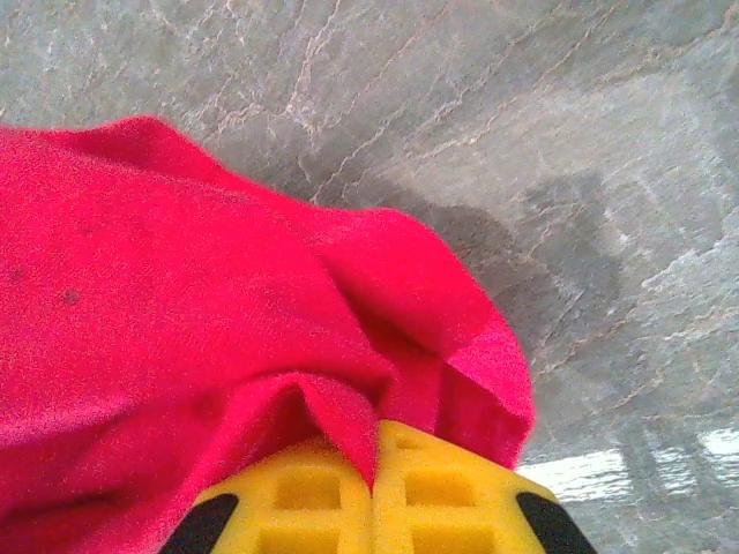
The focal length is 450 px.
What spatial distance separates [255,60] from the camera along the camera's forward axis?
0.211 m

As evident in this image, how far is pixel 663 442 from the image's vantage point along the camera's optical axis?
0.170 metres

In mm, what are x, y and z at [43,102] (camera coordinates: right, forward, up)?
(-199, 268, 103)

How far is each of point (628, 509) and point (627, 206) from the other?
12.0cm

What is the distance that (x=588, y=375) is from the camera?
0.578 feet

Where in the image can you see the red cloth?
[208,324]

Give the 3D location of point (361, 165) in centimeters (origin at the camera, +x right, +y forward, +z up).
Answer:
(-0.5, 19.9, 4.7)

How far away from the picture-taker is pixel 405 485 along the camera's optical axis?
0.069 m

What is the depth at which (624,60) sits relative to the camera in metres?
0.157

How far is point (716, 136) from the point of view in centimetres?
15.0

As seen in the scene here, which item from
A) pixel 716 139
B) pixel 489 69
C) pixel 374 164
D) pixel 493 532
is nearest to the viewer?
pixel 493 532

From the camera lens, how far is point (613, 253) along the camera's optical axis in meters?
0.167

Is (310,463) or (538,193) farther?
(538,193)

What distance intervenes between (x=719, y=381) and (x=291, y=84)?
8.24 inches

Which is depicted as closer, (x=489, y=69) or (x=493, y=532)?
(x=493, y=532)

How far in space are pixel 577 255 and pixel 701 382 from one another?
63 mm

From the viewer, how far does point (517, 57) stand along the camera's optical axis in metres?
0.169
